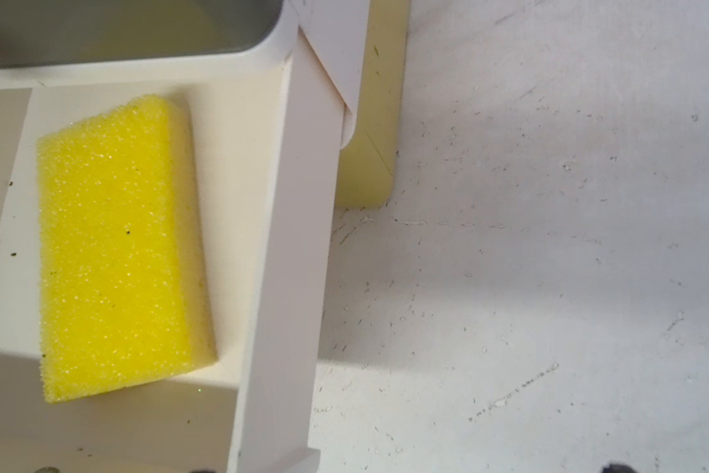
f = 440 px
The camera is separated from the yellow sponge seen at (124, 294) by 0.182 m.
Lengthwise, the yellow sponge seen at (124, 294) comes in at around 0.115 m.
The real width of the yellow sponge seen at (124, 294) is roughly 0.074 m.
